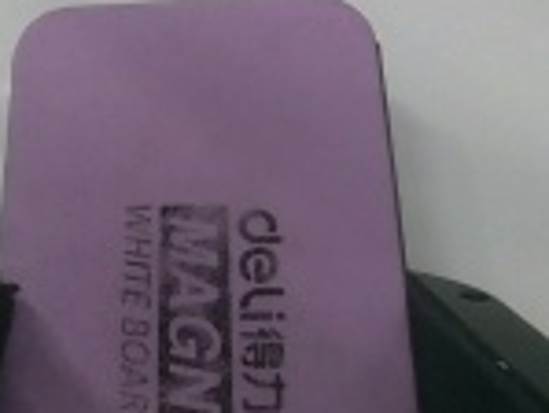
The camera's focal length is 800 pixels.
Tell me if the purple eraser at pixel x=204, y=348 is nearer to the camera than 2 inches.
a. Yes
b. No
b. No
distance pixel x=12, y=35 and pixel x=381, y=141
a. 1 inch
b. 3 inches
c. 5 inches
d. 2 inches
b. 3 inches
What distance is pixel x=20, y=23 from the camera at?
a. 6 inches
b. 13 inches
a. 6 inches
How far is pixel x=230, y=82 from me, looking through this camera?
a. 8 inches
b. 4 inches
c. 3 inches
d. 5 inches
b. 4 inches
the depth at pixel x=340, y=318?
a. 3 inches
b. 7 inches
a. 3 inches
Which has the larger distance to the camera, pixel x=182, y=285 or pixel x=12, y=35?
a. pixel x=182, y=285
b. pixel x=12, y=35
b. pixel x=12, y=35
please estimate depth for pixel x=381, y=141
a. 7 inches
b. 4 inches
b. 4 inches
